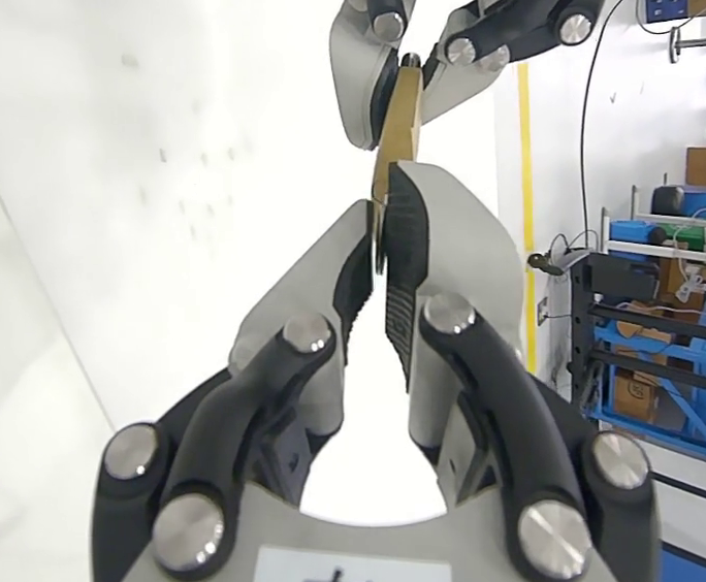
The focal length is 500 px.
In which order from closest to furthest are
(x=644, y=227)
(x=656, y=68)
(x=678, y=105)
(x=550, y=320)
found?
1. (x=550, y=320)
2. (x=644, y=227)
3. (x=656, y=68)
4. (x=678, y=105)

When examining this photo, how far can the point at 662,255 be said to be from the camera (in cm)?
284.4

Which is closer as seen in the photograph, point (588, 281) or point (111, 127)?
point (111, 127)

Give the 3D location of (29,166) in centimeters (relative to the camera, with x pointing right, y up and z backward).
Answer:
(-14.9, 5.6, -21.5)

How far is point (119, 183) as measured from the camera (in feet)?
0.803

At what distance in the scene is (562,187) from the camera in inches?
99.25

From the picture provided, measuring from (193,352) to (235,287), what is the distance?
0.148ft

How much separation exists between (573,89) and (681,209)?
2325 millimetres

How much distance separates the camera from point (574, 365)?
2.688 meters

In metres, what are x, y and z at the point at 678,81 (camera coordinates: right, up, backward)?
(2.950, 1.853, -4.066)

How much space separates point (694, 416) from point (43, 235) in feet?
10.867

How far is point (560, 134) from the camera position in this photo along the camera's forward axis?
2.414m

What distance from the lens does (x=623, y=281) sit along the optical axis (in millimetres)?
2289

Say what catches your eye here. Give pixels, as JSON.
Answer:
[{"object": "key", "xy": [379, 241]}]

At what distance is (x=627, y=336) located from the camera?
9.537ft

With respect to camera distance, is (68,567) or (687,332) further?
(687,332)

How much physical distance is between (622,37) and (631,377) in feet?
6.924

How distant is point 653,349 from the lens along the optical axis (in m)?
2.742
